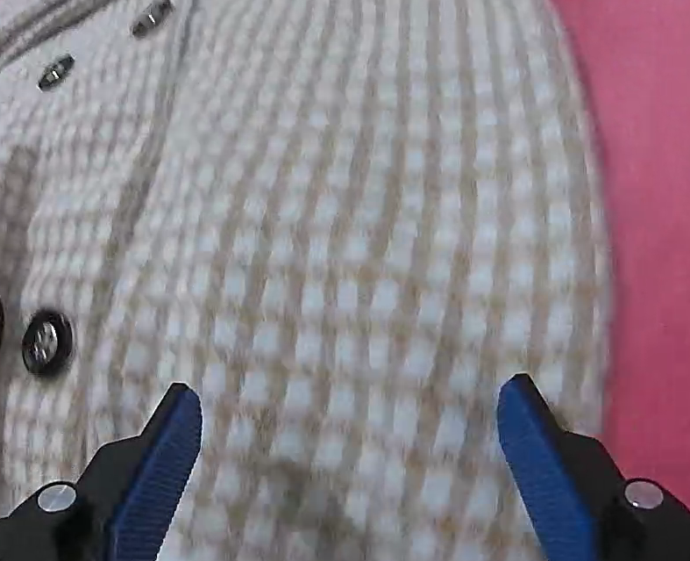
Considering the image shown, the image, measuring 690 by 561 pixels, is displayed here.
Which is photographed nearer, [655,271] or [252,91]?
[655,271]

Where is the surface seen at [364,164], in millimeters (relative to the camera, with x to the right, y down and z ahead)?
(6, -34, 160)

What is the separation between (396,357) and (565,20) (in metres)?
0.142

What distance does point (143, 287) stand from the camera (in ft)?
0.566

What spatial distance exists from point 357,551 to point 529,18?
167 mm

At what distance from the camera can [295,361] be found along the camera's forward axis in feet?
0.465

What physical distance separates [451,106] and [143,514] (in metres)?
0.137

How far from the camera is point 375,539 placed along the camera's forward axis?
12.4 cm

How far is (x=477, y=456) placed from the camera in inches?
4.61

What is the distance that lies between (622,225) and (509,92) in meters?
0.052

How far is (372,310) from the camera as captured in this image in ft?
0.456

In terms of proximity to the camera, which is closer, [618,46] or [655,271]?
[655,271]

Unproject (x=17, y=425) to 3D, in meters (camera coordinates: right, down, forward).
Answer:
(-0.123, 0.056, 0.173)

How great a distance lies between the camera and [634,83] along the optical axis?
15.1cm

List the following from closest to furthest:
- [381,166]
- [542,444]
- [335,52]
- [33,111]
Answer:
[542,444] → [381,166] → [335,52] → [33,111]

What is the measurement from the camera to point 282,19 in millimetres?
210

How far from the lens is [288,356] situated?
14.3 cm

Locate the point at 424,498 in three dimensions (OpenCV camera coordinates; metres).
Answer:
(0.019, 0.051, 0.120)

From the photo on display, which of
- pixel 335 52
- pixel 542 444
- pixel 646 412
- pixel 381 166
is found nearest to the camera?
pixel 542 444

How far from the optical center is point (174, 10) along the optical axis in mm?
245

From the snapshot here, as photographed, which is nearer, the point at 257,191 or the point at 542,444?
the point at 542,444

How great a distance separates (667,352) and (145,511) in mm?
119
